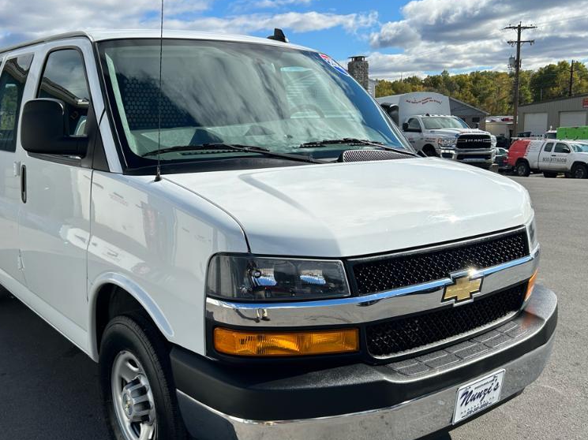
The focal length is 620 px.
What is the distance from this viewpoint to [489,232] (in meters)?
2.65

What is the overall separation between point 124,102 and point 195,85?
42 cm

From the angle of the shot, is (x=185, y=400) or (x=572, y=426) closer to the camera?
(x=185, y=400)

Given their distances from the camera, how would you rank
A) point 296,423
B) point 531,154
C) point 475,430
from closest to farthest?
point 296,423, point 475,430, point 531,154

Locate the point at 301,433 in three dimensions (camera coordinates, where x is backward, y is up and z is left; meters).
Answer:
(-2.09, -0.73, -0.02)

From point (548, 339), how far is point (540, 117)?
79407 mm

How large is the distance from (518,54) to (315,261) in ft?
193

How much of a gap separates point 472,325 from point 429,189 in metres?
0.61

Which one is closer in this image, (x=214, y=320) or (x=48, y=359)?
(x=214, y=320)

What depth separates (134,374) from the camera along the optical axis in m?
2.79

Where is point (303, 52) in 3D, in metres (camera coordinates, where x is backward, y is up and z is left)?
(-4.13, 1.11, -0.06)

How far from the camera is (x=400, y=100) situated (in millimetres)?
27353

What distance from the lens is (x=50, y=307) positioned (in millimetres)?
3568

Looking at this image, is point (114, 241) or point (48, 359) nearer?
point (114, 241)

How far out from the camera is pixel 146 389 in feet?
8.92

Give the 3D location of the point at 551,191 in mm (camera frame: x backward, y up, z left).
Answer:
(-17968, 812, -7322)

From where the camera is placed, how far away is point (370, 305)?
2207mm

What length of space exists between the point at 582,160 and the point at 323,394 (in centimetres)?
2877

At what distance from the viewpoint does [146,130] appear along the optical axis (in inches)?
116

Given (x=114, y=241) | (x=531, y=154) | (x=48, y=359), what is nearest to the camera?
(x=114, y=241)

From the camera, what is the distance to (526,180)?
2462cm

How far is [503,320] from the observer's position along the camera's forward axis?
2837mm

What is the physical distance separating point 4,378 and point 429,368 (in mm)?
3056
